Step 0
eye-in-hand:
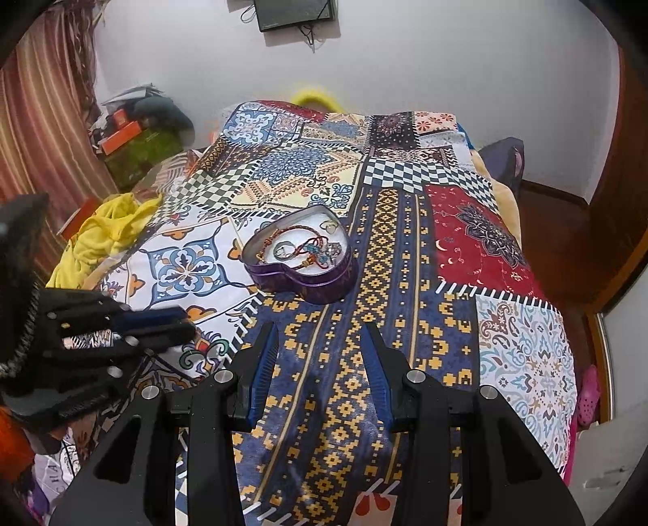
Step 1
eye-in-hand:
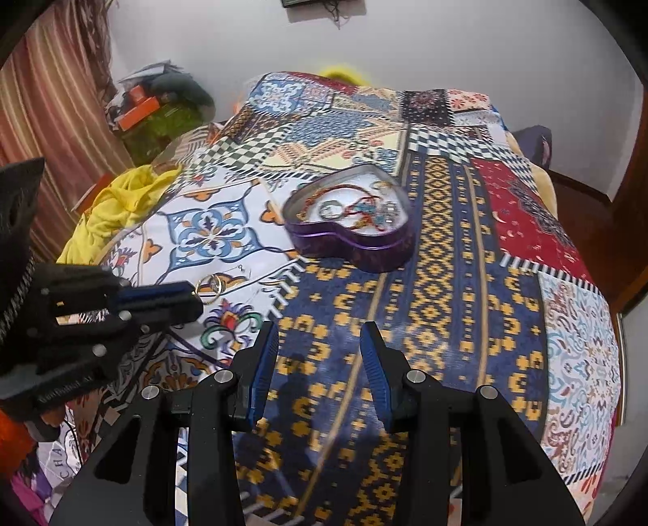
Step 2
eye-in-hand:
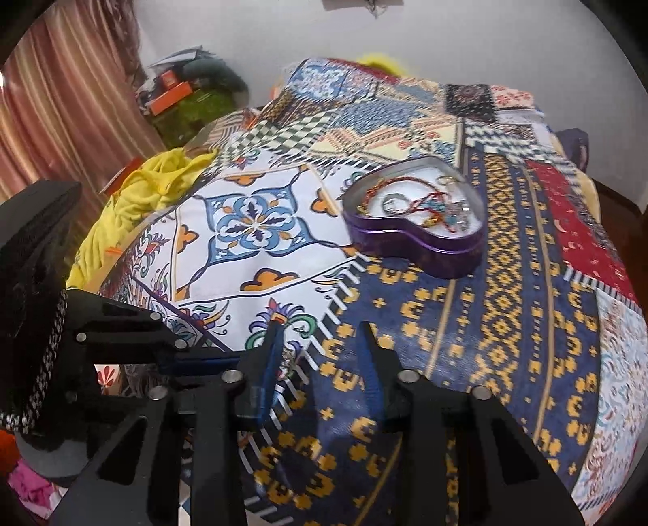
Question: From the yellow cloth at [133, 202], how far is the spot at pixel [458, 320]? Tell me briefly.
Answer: Somewhere around 691mm.

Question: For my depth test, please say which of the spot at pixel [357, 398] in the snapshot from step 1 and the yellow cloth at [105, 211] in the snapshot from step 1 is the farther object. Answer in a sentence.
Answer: The yellow cloth at [105, 211] in the snapshot from step 1 is further away.

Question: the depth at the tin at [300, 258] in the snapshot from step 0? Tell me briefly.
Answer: Roughly 221mm from the viewpoint.

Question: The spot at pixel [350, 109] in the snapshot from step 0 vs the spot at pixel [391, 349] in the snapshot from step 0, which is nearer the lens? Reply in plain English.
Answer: The spot at pixel [391, 349] in the snapshot from step 0, I think.

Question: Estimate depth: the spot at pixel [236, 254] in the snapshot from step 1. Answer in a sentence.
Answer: Its depth is about 219mm.

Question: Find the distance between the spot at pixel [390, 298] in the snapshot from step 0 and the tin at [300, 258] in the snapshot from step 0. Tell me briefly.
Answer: Estimated: 85mm.

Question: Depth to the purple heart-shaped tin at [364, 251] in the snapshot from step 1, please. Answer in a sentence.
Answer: I'd say 162mm.

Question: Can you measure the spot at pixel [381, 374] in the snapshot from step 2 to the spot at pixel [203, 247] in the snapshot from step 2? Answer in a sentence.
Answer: They're about 168mm apart.

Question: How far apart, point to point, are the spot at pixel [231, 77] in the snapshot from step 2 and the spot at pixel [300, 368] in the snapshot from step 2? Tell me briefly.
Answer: Best guess: 1806mm.

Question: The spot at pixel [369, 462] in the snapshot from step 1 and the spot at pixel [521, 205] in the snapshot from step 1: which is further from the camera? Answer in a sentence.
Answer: The spot at pixel [521, 205] in the snapshot from step 1, it's more distant.

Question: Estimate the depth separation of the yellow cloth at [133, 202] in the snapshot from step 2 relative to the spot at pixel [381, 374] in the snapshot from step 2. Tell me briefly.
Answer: 419mm more distance.

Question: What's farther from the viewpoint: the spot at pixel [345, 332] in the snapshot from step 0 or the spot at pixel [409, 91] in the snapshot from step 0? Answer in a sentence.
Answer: The spot at pixel [409, 91] in the snapshot from step 0 is further.

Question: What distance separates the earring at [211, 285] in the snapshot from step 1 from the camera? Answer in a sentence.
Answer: The camera is 190mm from the earring at [211, 285] in the snapshot from step 1.

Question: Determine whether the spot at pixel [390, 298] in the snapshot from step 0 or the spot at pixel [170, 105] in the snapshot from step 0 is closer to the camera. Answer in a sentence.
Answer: The spot at pixel [390, 298] in the snapshot from step 0 is closest.

